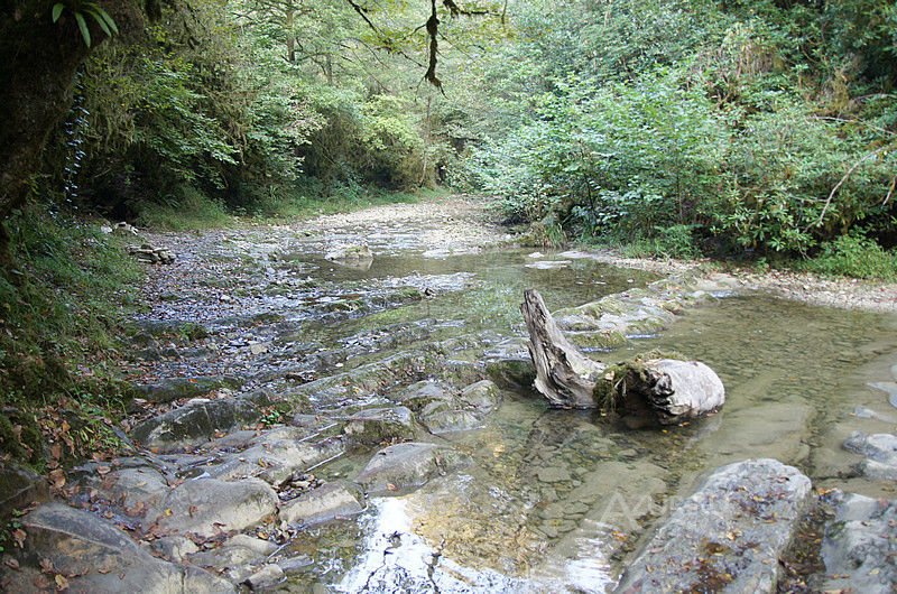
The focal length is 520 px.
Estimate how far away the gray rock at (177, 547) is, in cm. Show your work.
Endpoints: (151, 548), (199, 548)
Physical size ≈ 24.1 cm
Size in the image = 199 - 151 = 48 px
Depth = focal length * physical size / size in the image = 520 * 24.1 / 48 = 261.1 cm
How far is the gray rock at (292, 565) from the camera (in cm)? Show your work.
Endpoints: (280, 567), (312, 560)
Physical size ≈ 17.5 cm
Size in the image = sqrt((312 - 280)^2 + (567 - 560)^2) = 33 px
Depth = focal length * physical size / size in the image = 520 * 17.5 / 33 = 275.8 cm
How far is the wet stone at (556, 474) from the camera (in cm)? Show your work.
Endpoints: (537, 475), (571, 473)
Physical size ≈ 24.1 cm
Size in the image = sqrt((571 - 537)^2 + (475 - 473)^2) = 34 px
Depth = focal length * physical size / size in the image = 520 * 24.1 / 34 = 368.6 cm
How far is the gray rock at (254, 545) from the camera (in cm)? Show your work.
Endpoints: (227, 539), (275, 550)
Physical size ≈ 27.0 cm
Size in the image = sqrt((275 - 227)^2 + (550 - 539)^2) = 49 px
Depth = focal length * physical size / size in the image = 520 * 27.0 / 49 = 286.5 cm
